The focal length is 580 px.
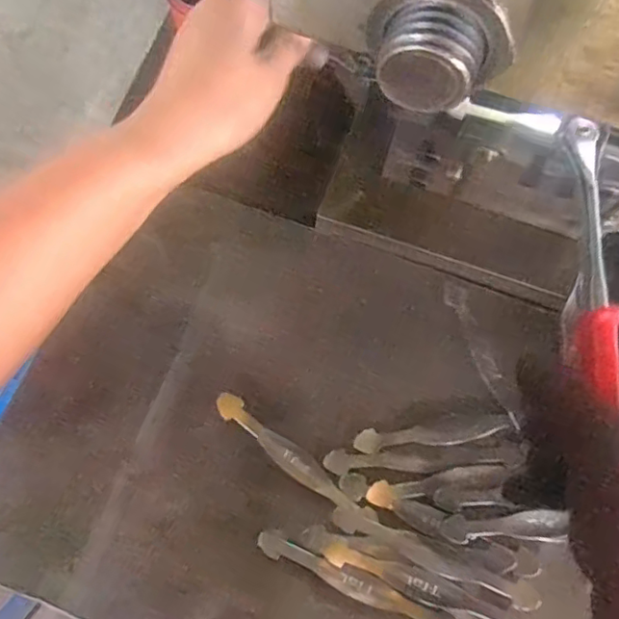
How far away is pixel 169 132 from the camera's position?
0.284 metres

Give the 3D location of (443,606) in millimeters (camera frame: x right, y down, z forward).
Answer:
(91, 203, 393)

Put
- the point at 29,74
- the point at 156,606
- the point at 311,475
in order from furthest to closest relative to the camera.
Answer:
the point at 29,74
the point at 311,475
the point at 156,606

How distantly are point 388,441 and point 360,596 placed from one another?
0.109 meters

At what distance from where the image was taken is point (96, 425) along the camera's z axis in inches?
16.63

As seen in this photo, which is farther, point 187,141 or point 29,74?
point 29,74

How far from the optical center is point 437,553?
0.404 m

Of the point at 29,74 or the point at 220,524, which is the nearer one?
the point at 220,524

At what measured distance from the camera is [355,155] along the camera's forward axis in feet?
1.493

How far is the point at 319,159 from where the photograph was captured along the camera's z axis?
46.1 centimetres

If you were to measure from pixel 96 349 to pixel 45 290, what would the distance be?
152mm

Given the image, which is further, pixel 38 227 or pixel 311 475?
pixel 311 475

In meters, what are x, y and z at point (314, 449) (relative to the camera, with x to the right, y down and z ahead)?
(0.003, 0.103, 0.423)

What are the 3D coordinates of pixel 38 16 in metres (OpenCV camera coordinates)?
(-0.713, -0.769, 1.535)

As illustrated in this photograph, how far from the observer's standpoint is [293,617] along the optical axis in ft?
1.233

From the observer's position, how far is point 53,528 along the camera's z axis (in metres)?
0.389

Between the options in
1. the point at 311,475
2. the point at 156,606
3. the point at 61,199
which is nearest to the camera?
the point at 61,199

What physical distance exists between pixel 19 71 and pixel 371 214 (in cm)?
142.6

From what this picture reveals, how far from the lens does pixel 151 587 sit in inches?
14.76

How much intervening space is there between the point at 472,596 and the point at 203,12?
396 millimetres

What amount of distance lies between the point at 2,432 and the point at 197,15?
12.42 inches

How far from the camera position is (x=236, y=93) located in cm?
28.7
